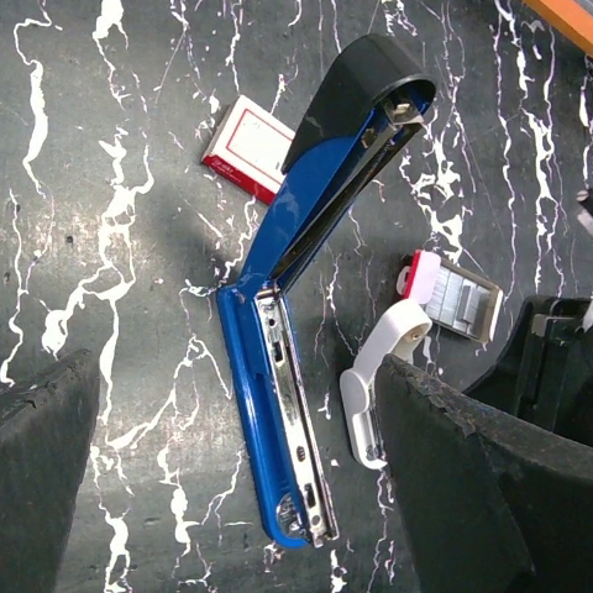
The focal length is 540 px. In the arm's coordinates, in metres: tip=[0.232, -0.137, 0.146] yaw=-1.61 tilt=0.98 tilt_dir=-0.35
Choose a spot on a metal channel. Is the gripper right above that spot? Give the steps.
Metal channel: at (316, 524)
Going straight down, the gripper lands at: (128, 345)
Error right in the picture ≈ 0.093 m
Error up in the picture ≈ -0.094 m
Picture right, in the arm's axes = (cos(yaw), sin(yaw)) = (cos(-1.61), sin(-1.61)) = (-0.039, -0.999)
Picture up, in the arm's axes = (-sin(yaw), cos(yaw)) = (0.999, -0.039)
Move = error right * picture right + error up * picture up = 0.093 * (-0.039, -0.999) + (-0.094) * (0.999, -0.039) = (-0.098, -0.089) m
New position = tip + move = (0.232, -0.137) + (-0.098, -0.089) = (0.134, -0.226) m
Length of the move = sqrt((-0.098)^2 + (-0.089)^2) = 0.132 m
Lined up (within 0.02 m)? 0.132 >= 0.02, so no
